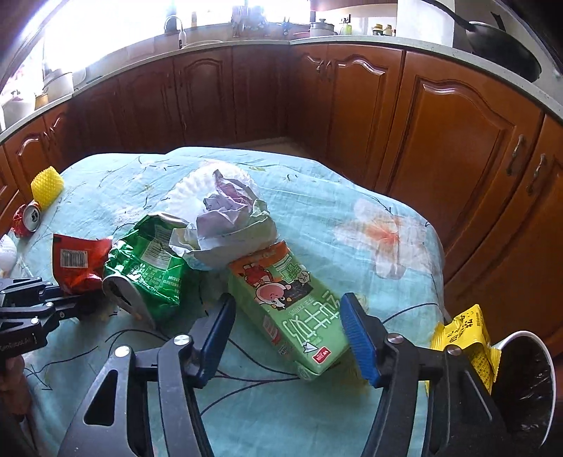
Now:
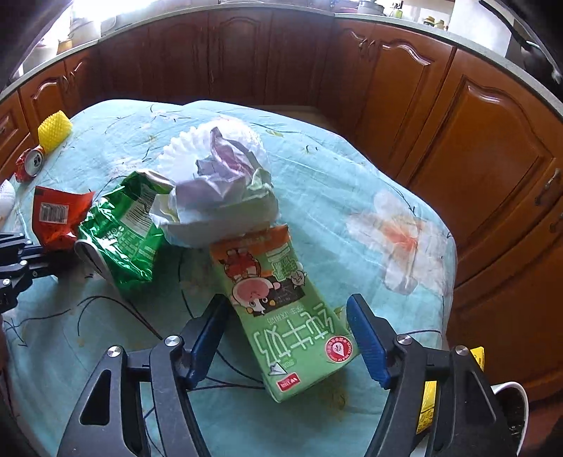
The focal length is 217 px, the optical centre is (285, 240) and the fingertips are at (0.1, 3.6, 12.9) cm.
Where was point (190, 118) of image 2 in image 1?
[179, 165]
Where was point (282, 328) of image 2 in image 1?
[302, 316]
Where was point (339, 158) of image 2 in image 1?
[317, 180]
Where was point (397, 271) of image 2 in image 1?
[385, 262]
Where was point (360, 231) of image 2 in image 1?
[347, 237]
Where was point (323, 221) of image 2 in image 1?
[314, 235]
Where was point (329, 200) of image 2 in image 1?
[315, 217]
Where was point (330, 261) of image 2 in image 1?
[326, 265]
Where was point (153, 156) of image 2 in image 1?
[153, 204]
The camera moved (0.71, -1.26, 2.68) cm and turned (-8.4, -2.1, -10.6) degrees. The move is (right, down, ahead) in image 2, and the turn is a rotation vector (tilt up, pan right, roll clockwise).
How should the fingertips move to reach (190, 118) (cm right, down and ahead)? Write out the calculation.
Same point in image 1: (179, 165)
Lens distortion: too large to triangulate
Depth ≈ 24.2 cm
Right of the camera ≈ -13.0 cm
Down from the camera ≈ -16.8 cm
From the fingertips = (right, down, depth) - fingertips = (-13.0, -16.8, 24.2) - (0.1, 3.6, 12.9) = (-13.1, -20.4, 11.3) cm
If I closed now, would that point be between the fingertips? no
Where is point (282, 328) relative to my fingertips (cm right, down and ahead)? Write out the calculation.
Same point in image 1: (302, 316)
Lens distortion: small
Without the rotation = (302, 316) rotated by (8.4, 2.1, 10.6) degrees = (298, 285)
Parallax in y = 285 - 328 = -43 px
Pixels from centre = 285 - 240 = 45 px
Depth = (focal length · move down - pixels from centre · move ahead) / parallax = (217 · (-1.26) - 45 · 2.68) / (-43) = (-273.42 - 120.6) / (-43) = -394.02 / (-43) = 9.2 cm
Right of the camera ≈ -0.1 cm
Down from the camera ≈ 4.0 cm
From the fingertips = (right, down, depth) - fingertips = (-0.1, 4.0, 9.2) - (0.1, 3.6, 12.9) = (-0.2, 0.4, -3.7) cm
If I closed now, would that point be between the fingertips? maybe
